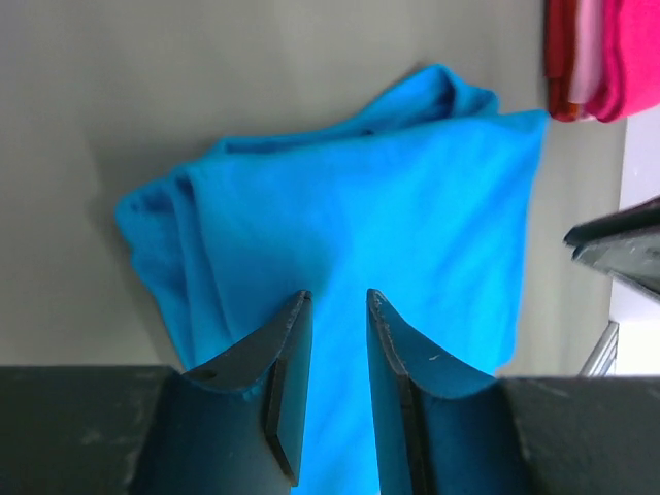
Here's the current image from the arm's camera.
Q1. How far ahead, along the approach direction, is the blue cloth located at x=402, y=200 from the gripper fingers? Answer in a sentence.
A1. Projected onto the approach axis, the distance from the fingertips to the blue cloth comes to 5.7 cm.

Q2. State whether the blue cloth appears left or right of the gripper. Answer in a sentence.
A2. To bring the tool in line with the blue cloth, nudge it right.

